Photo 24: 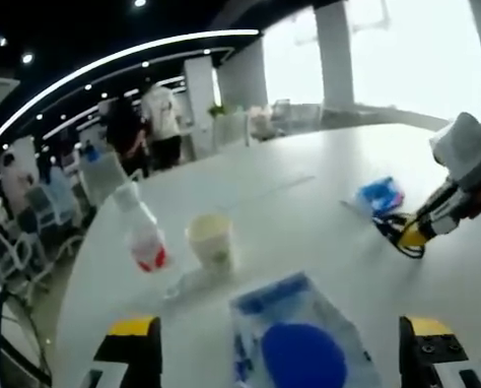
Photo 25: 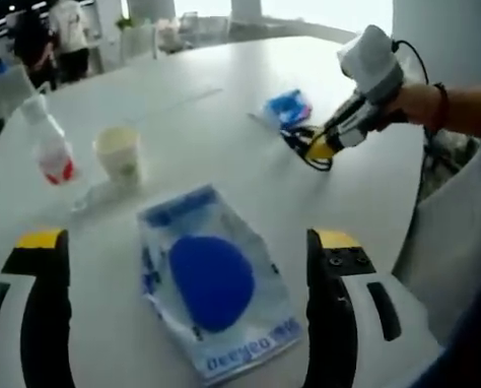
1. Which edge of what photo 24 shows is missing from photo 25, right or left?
left
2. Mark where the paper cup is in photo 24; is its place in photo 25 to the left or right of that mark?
left
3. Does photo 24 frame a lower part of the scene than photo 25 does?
no
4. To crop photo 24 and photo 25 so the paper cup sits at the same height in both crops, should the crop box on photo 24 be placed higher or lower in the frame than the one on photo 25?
lower
